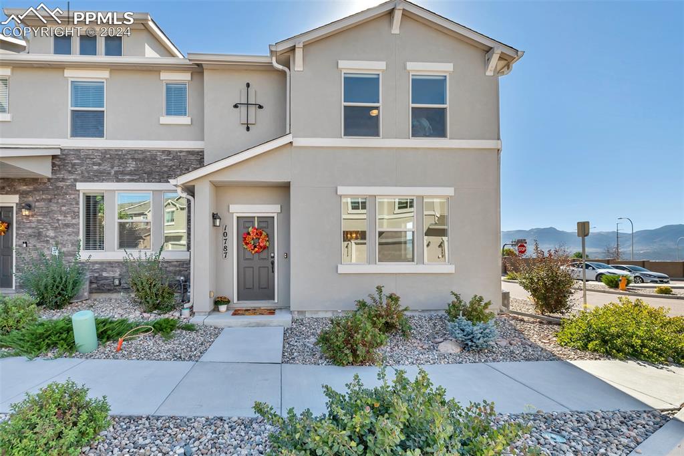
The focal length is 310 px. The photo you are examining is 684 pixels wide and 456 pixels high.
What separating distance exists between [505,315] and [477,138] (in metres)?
4.47

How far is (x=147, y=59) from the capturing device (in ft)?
26.8

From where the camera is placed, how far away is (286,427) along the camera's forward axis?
2270 millimetres

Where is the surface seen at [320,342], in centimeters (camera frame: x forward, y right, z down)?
(525, -36, 195)

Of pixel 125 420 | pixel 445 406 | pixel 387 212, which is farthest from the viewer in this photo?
pixel 387 212

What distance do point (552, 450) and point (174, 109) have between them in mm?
10205

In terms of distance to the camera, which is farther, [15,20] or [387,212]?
[15,20]

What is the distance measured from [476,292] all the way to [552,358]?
240 cm

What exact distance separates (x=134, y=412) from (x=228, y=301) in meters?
4.17

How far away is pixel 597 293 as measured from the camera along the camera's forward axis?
14.2 meters

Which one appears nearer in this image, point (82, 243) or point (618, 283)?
point (82, 243)

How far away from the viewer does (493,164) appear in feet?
25.1

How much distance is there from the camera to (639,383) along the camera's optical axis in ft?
13.9

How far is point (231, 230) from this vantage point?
7867 mm

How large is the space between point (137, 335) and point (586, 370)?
7553 mm

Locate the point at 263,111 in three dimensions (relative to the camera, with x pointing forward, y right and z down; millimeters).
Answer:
(8211, -2088, -3083)

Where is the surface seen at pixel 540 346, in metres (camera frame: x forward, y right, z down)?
(5.70, 3.67, 2.19)

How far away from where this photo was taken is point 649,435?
317cm

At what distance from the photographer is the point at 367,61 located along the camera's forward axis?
7.41 m

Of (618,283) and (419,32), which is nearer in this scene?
(419,32)

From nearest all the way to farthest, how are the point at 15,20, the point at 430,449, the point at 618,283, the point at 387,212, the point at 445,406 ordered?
1. the point at 430,449
2. the point at 445,406
3. the point at 387,212
4. the point at 15,20
5. the point at 618,283

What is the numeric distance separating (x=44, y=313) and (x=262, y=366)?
611 cm

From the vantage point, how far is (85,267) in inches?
322
